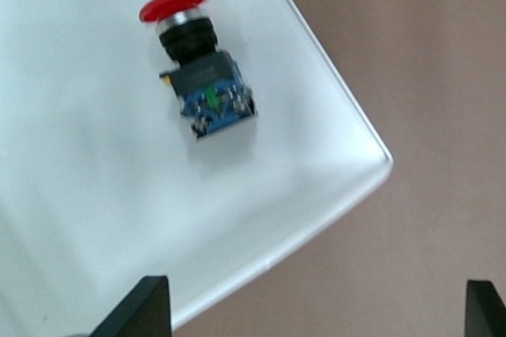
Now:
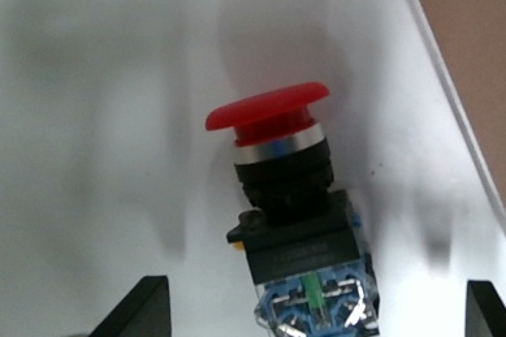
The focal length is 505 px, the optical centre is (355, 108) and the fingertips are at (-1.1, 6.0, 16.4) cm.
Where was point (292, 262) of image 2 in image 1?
[195, 80]
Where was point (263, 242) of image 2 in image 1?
[178, 73]
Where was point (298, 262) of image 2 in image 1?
[198, 80]
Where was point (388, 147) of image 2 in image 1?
[253, 26]
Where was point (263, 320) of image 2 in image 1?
[185, 118]
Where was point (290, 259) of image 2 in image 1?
[194, 79]
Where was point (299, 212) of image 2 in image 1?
[197, 55]
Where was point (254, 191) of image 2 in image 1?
[170, 47]
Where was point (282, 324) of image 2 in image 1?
[197, 120]
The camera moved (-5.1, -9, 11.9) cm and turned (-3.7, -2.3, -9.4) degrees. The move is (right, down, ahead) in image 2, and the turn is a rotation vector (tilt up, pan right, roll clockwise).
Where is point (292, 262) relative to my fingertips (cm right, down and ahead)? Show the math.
Same point in image 1: (195, 80)
Lens distortion: small
Without the rotation = (195, 80) rotated by (3.7, 2.3, 9.4) degrees = (225, 24)
Disparity in y = 24 - 262 = -238 px
Pixels from centre = 24 - 108 = -84 px
Depth = (focal length × move down - pixels from centre × move ahead) / disparity = (505 × (-9) - (-84) × 11.9) / (-238) = (-4545 - (-999.6)) / (-238) = -3545.4 / (-238) = 14.9 cm
Right of the camera = (x - centre x) × depth / focal length = (292 - 355) × 14.9 / 505 = -1.9 cm
Down from the camera = (y - centre y) × depth / focal length = (262 - 108) × 14.9 / 505 = 4.5 cm
Offset = (right, down, depth) - fingertips = (-1.9, 4.5, 14.9) - (-1.1, 6.0, 16.4) = (-0.8, -1.5, -1.5) cm
Would closing now pinch that exact spot? maybe
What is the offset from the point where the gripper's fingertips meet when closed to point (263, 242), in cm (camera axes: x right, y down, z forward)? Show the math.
Same point in image 1: (178, 73)
Lens distortion: small
Without the rotation = (178, 73) rotated by (3.7, 2.3, 9.4) degrees = (210, 14)
Disparity in y = 14 - 242 = -228 px
Pixels from centre = 14 - 108 = -94 px
Depth = (focal length × move down - pixels from centre × move ahead) / disparity = (505 × (-9) - (-94) × 11.9) / (-228) = (-4545 - (-1118.6)) / (-228) = -3426.4 / (-228) = 15.0 cm
Right of the camera = (x - centre x) × depth / focal length = (263 - 355) × 15.0 / 505 = -2.7 cm
Down from the camera = (y - centre y) × depth / focal length = (242 - 108) × 15.0 / 505 = 4.0 cm
Offset = (right, down, depth) - fingertips = (-2.7, 4.0, 15.0) - (-1.1, 6.0, 16.4) = (-1.6, -2.0, -1.4) cm
Would closing now pinch that exact spot? no
